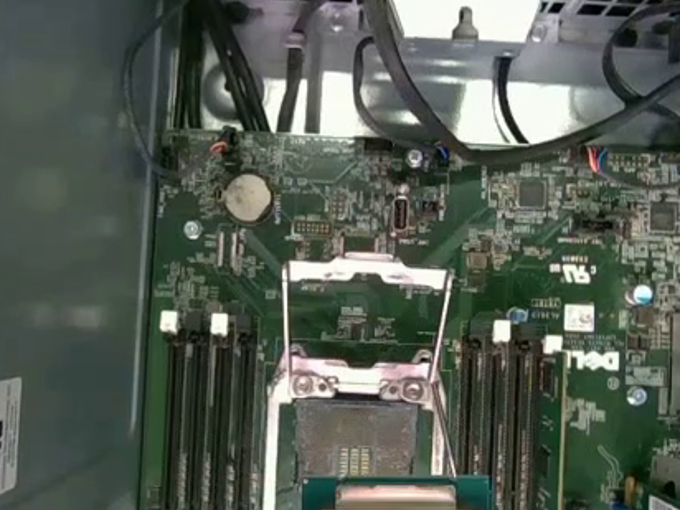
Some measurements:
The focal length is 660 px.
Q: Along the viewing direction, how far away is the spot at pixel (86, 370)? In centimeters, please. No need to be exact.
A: 22 centimeters
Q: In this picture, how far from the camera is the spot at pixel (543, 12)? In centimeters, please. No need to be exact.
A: 30 centimeters
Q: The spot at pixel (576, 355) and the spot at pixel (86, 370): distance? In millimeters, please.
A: 197 millimeters
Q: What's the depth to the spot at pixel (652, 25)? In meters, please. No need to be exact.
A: 0.31 meters
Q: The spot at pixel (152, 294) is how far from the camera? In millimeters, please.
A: 284 millimeters
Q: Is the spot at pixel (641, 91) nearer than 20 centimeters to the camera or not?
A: no
